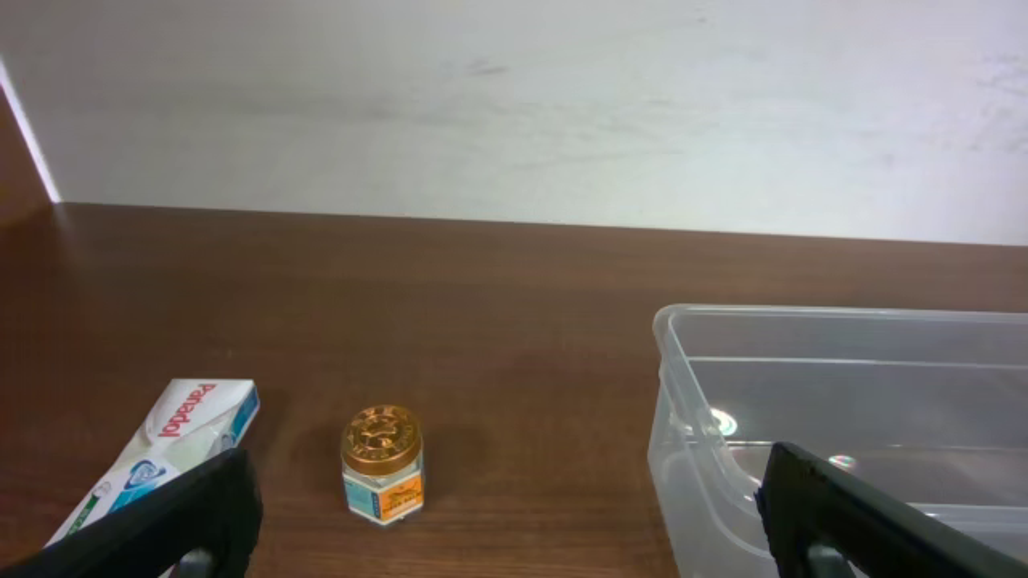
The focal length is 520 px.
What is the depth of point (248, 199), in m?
0.627
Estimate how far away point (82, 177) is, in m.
0.616
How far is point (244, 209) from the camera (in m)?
0.632
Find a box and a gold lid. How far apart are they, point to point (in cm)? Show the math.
Box: at (195, 426), depth ≈ 28.2 cm
Gold lid: at (383, 431), depth ≈ 26.2 cm
Offset in the image plane ≈ 10.8 cm
Depth offset = 28.2 - 26.2 = 2.0 cm
Total distance = √(offset in the image plane² + depth offset²) = √(10.8² + 2.0²) = 11.0 cm
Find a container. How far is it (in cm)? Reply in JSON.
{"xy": [890, 387], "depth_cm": 30.8}
